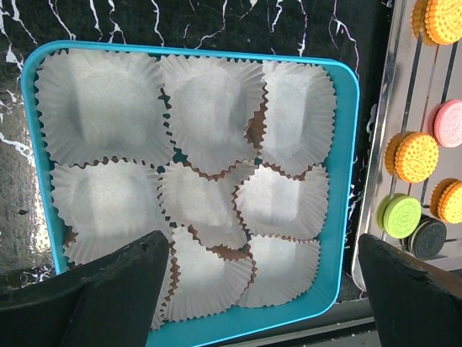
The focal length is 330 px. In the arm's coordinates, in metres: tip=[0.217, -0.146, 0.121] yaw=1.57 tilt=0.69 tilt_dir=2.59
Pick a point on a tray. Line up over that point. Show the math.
Tray: pixel (423, 75)
Going straight down, the gripper lands at: (216, 190)
Gap right in the picture ≈ 0.201 m
Gap up in the picture ≈ 0.083 m
Picture right, in the arm's axes = (cos(yaw), sin(yaw)) = (cos(1.57), sin(1.57)) = (0.001, 1.000)
Picture up, in the arm's axes = (-sin(yaw), cos(yaw)) = (-1.000, 0.001)
Move = gap right × picture right + gap up × picture up = 0.201 × (0.001, 1.000) + 0.083 × (-1.000, 0.001) = (-0.083, 0.201) m
New position = tip + move = (0.217, -0.146) + (-0.083, 0.201) = (0.134, 0.055) m
Distance to move = √((-0.083)² + 0.201²) = 0.217 m
Lined up before moving (within 0.02 m)? 0.217 ≥ 0.02, so no
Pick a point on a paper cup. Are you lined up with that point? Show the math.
Paper cup: pixel (100, 106)
Going straight down, the gripper lands at: (216, 190)
Gap right in the picture ≈ -0.066 m
Gap up in the picture ≈ 0.056 m
Picture right, in the arm's axes = (cos(yaw), sin(yaw)) = (cos(1.57), sin(1.57)) = (0.001, 1.000)
Picture up, in the arm's axes = (-sin(yaw), cos(yaw)) = (-1.000, 0.001)
Move = gap right × picture right + gap up × picture up = -0.066 × (0.001, 1.000) + 0.056 × (-1.000, 0.001) = (-0.056, -0.066) m
New position = tip + move = (0.217, -0.146) + (-0.056, -0.066) = (0.161, -0.212) m
Distance to move = √((-0.056)² + (-0.066)²) = 0.087 m
Lined up (within 0.02 m)? 0.087 ≥ 0.02, so no
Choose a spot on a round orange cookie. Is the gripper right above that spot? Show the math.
Round orange cookie: pixel (417, 152)
Going straight down, the gripper lands at: (216, 190)
Gap right in the picture ≈ 0.195 m
Gap up in the picture ≈ 0.014 m
Picture right, in the arm's axes = (cos(yaw), sin(yaw)) = (cos(1.57), sin(1.57)) = (0.001, 1.000)
Picture up, in the arm's axes = (-sin(yaw), cos(yaw)) = (-1.000, 0.001)
Move = gap right × picture right + gap up × picture up = 0.195 × (0.001, 1.000) + 0.014 × (-1.000, 0.001) = (-0.014, 0.195) m
New position = tip + move = (0.217, -0.146) + (-0.014, 0.195) = (0.203, 0.049) m
Distance to move = √((-0.014)² + 0.195²) = 0.196 m
Lined up (within 0.02 m)? 0.196 ≥ 0.02, so no
